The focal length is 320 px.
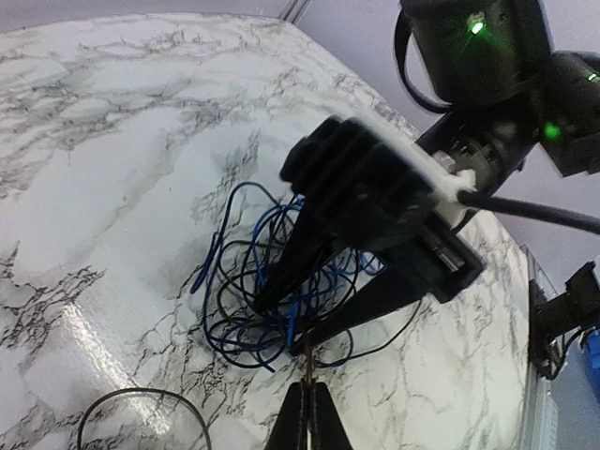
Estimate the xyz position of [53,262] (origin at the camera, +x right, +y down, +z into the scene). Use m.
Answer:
(-0.141, 0.018, 0.138)

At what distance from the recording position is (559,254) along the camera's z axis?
53.4 centimetres

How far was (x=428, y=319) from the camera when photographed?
27.0 cm

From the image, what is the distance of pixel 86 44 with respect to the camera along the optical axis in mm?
240

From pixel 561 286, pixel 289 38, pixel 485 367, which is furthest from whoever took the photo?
pixel 561 286

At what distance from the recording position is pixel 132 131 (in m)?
0.216

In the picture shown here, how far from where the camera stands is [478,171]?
14.9cm

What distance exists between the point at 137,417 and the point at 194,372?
41 millimetres

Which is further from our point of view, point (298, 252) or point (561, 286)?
point (561, 286)

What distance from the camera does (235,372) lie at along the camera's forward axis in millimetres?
163

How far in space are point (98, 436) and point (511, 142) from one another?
0.265m

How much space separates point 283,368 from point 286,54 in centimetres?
45.0

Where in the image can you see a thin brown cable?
(308, 368)

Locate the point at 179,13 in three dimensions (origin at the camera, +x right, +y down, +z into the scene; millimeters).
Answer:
(-189, -326, 371)

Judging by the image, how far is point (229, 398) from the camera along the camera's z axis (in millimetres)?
152

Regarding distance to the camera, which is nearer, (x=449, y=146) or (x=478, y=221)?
(x=449, y=146)

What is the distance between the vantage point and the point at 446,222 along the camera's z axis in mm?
139

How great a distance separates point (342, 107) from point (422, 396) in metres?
0.375
